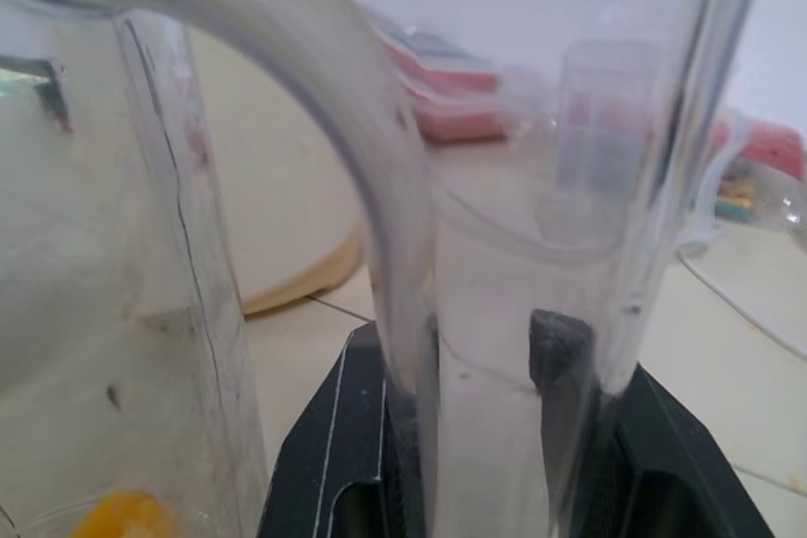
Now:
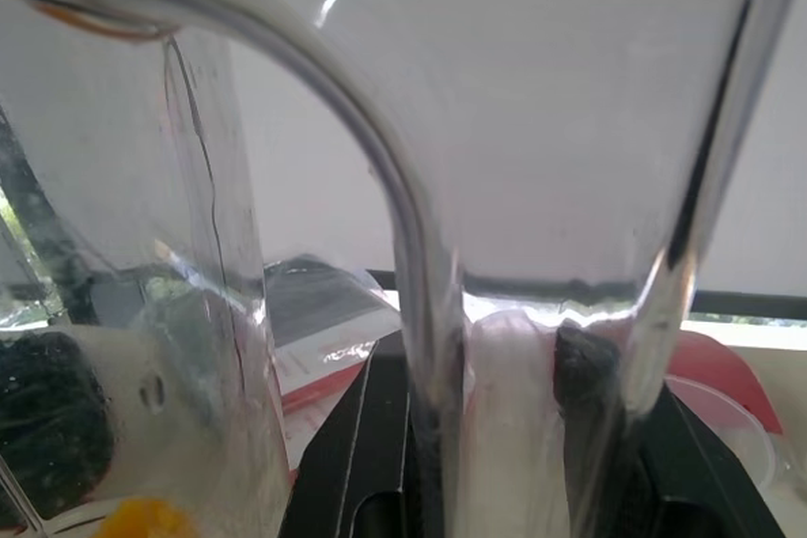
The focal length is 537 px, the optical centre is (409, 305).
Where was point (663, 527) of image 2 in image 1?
on the gripper
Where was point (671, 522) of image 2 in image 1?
on the gripper
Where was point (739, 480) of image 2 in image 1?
on the gripper
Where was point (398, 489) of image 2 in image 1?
on the gripper
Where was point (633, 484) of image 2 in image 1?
on the gripper
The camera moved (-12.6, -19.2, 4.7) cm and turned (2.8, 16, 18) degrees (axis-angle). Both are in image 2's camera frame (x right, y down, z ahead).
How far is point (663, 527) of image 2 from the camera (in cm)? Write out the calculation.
Same point in image 1: it moves with the camera, so can't triangulate
Depth ≈ 6.1 cm
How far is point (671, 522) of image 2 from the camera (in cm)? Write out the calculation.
Same point in image 1: it moves with the camera, so can't triangulate
Depth ≈ 6.0 cm
